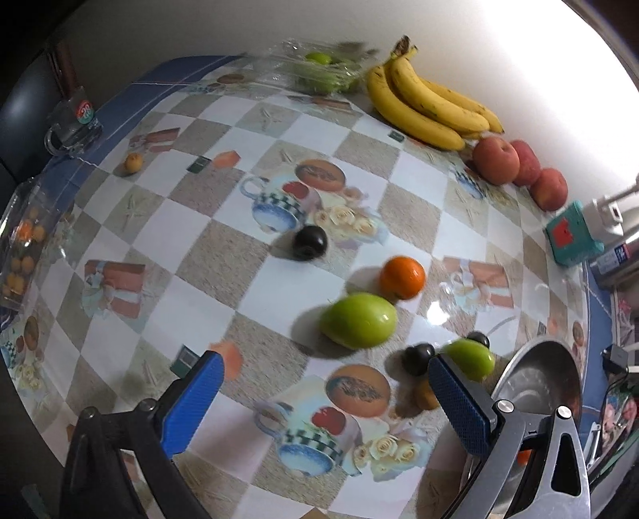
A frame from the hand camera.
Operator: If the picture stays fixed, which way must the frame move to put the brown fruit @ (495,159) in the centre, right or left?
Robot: right
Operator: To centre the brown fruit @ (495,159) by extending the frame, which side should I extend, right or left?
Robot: right
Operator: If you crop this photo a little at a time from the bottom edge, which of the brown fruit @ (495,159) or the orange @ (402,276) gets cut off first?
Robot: the orange
